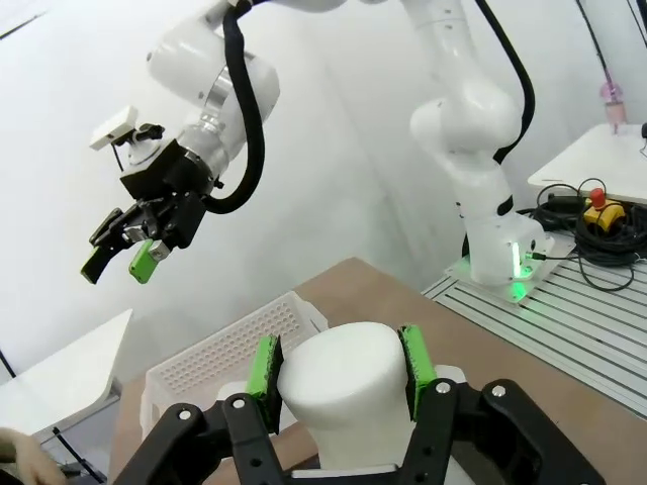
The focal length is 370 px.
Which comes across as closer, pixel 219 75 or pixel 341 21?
pixel 219 75

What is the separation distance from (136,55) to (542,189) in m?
1.379

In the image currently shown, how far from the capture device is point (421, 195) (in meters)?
1.506

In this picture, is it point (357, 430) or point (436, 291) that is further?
point (436, 291)

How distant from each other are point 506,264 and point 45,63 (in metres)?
1.574

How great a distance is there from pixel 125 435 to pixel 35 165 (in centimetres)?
105.2

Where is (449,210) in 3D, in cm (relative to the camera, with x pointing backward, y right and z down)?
(-155.2, 56.0, -16.3)

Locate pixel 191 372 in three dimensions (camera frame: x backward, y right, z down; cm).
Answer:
(-54.7, -21.4, 20.3)

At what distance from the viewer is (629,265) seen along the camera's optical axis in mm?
554

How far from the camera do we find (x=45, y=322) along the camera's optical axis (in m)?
1.083

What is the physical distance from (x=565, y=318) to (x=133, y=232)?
67.3cm

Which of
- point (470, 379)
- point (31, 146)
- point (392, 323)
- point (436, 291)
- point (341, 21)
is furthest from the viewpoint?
point (341, 21)

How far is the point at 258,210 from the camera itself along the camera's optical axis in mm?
1313

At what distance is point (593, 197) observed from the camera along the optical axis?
2.160ft

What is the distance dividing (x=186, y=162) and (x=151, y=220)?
0.300 feet

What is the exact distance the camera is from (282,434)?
1.318ft

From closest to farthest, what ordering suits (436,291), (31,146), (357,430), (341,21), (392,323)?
(357,430)
(392,323)
(436,291)
(31,146)
(341,21)

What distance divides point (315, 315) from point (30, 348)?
130.6 cm

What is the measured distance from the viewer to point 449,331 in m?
0.454

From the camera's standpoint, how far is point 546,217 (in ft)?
2.741

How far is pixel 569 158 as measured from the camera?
3.251ft

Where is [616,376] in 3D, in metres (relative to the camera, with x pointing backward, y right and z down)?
(-0.383, 0.425, 0.187)

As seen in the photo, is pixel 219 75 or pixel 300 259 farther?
pixel 300 259
